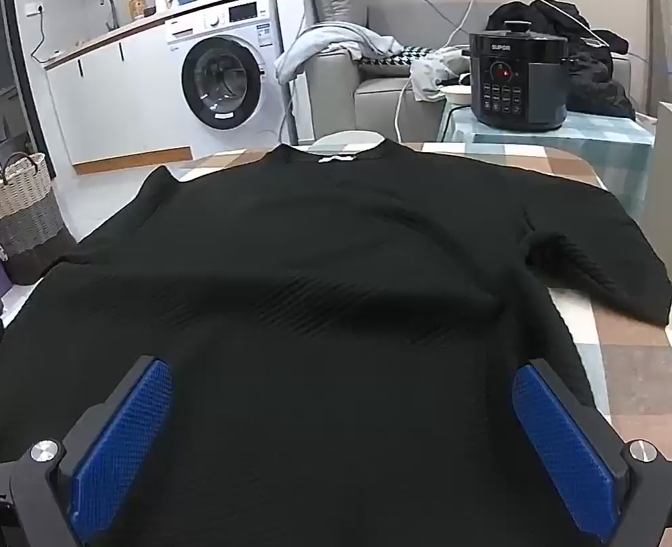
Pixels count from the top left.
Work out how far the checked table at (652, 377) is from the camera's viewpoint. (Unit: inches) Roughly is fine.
8
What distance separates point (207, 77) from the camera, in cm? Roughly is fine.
184
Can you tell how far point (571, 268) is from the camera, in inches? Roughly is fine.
11
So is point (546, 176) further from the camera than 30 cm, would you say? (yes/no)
yes
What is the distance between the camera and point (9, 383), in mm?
234
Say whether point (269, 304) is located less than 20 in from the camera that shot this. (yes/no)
yes
